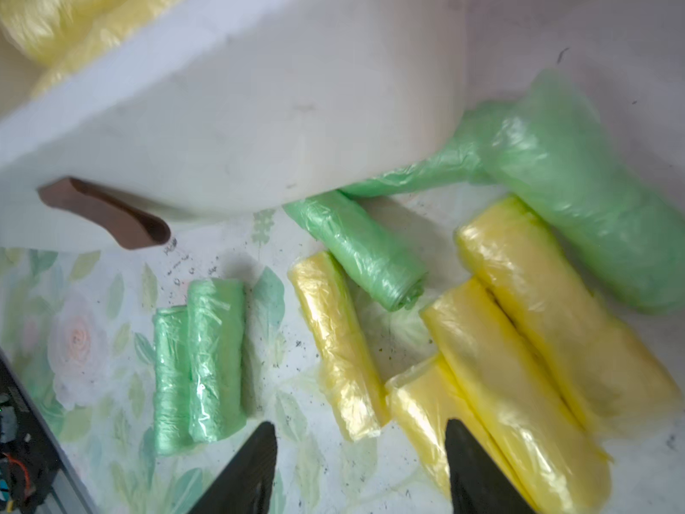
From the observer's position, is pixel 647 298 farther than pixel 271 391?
No

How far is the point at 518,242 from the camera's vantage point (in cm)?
13.2

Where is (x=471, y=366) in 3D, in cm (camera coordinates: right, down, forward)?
(6.2, 4.9, 13.3)

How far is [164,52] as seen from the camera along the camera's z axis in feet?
0.226

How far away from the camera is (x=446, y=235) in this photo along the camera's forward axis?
179mm

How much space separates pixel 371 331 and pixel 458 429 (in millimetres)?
111

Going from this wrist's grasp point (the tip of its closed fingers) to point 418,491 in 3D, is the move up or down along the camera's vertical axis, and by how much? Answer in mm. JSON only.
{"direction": "down", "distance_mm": 80}

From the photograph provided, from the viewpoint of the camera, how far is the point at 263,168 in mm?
109

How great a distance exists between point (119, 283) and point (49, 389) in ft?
0.533

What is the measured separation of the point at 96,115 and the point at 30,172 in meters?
0.044

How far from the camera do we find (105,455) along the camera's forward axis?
0.297 m

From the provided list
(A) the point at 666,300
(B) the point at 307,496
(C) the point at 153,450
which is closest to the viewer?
(A) the point at 666,300

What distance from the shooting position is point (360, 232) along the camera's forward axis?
0.169m

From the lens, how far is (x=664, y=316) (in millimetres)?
131

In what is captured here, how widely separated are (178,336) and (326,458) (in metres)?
0.139

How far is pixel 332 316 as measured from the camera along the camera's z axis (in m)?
0.171

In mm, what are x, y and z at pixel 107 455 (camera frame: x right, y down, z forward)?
(-235, 186, 296)

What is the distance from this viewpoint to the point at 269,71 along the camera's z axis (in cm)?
7.0

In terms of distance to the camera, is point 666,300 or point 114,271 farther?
point 114,271

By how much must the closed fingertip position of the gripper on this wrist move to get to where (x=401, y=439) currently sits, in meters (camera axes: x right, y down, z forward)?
(0.031, 0.054, 0.083)

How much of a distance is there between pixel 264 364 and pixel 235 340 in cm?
2.9

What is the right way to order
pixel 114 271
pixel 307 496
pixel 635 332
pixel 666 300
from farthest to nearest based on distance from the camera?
pixel 114 271
pixel 307 496
pixel 635 332
pixel 666 300

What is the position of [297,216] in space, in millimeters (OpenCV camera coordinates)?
(-29, -24, 192)

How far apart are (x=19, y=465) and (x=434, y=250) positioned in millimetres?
451

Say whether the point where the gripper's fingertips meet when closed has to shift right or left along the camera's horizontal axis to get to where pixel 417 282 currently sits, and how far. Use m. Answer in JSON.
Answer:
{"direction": "right", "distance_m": 0.036}

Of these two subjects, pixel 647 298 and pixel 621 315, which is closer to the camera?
pixel 647 298

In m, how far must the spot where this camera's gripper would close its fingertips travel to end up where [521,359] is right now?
0.088
